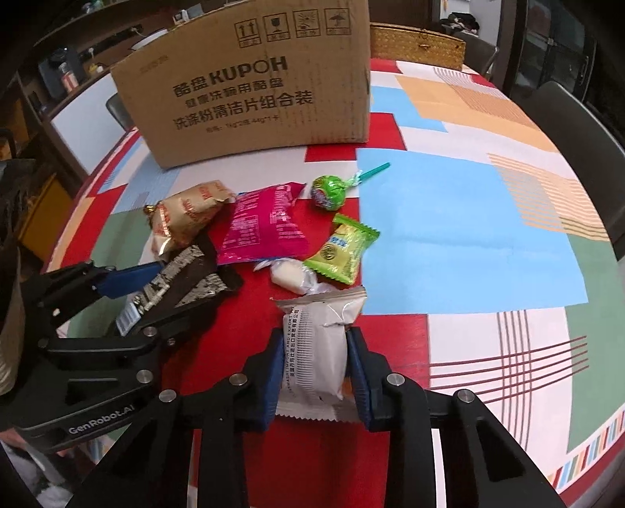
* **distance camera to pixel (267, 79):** 142 millimetres
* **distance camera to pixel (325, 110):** 169 millimetres
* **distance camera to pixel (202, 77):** 132 millimetres
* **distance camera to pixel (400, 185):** 175 millimetres
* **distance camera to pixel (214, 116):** 170 millimetres
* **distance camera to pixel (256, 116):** 174 millimetres
